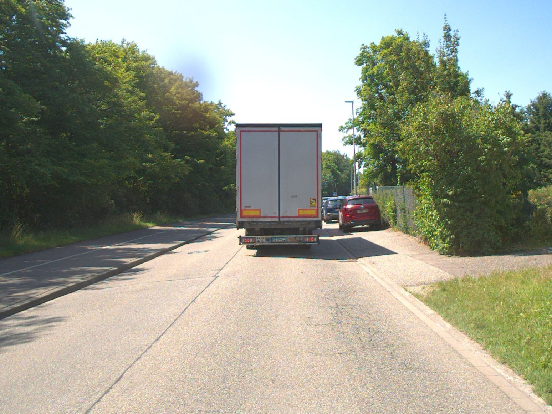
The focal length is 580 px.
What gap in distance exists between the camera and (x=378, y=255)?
1658 cm

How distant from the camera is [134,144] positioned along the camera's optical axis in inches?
1406

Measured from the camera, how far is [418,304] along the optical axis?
349 inches

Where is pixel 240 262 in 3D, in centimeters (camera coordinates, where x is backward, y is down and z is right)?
(-1514, 140, -93)

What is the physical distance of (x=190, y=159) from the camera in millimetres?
48922

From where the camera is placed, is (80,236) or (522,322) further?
(80,236)

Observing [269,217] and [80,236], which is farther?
[80,236]

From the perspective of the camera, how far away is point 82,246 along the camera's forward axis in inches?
908

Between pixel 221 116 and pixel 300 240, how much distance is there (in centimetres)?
5595

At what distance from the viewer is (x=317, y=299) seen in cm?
931

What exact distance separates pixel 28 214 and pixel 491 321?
25259mm

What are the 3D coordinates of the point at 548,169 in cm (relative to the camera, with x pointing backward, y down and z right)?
(-6177, -389, 2970)

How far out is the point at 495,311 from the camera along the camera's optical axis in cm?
725

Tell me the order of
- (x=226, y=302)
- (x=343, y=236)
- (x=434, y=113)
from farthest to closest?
1. (x=343, y=236)
2. (x=434, y=113)
3. (x=226, y=302)

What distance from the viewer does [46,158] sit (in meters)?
25.0

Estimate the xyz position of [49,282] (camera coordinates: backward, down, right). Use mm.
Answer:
(-12707, 1573, -4912)

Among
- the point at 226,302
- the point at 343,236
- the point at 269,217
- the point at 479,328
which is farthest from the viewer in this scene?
the point at 343,236

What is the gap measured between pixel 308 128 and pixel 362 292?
24.5 ft

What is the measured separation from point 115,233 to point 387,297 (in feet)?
76.7

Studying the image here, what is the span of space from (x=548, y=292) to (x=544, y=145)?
60.0 m

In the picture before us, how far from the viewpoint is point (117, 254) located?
64.4 ft

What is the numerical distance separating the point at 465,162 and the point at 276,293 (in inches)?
279

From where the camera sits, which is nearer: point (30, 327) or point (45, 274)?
point (30, 327)
